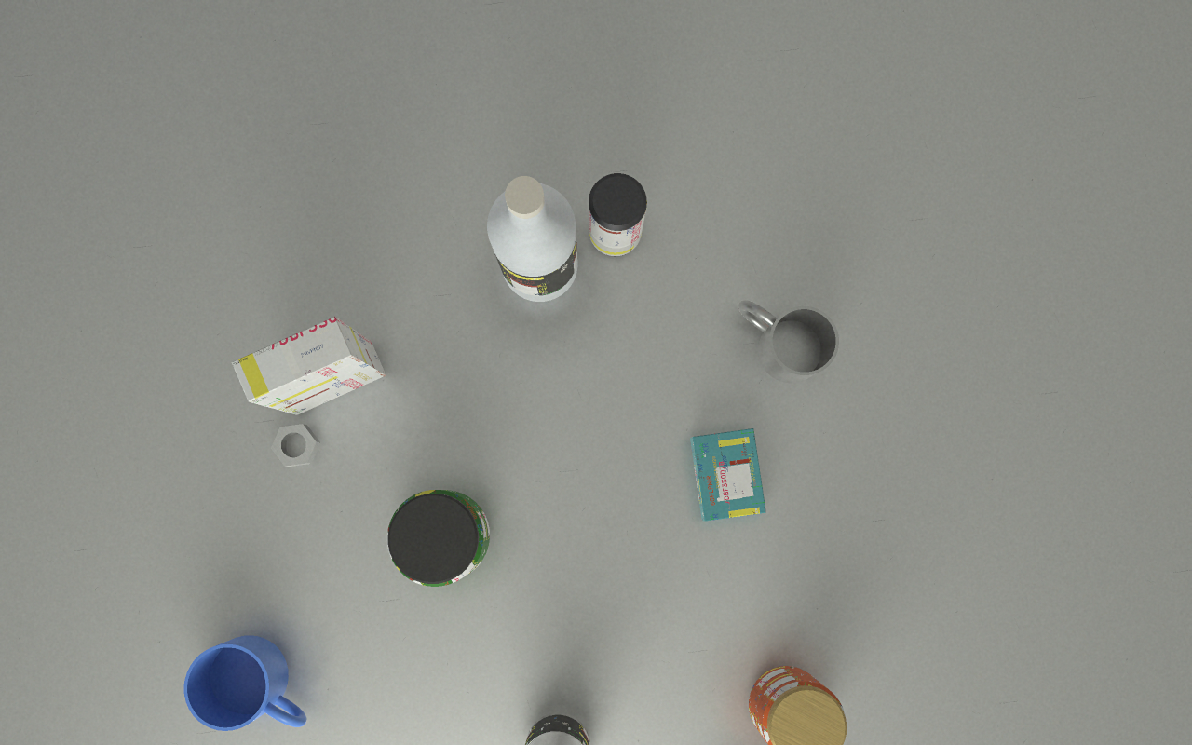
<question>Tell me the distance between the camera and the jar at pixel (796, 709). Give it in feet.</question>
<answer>3.7 feet</answer>
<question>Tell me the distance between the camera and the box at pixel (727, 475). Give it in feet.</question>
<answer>4.1 feet</answer>
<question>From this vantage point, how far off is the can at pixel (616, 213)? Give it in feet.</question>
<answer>3.8 feet</answer>
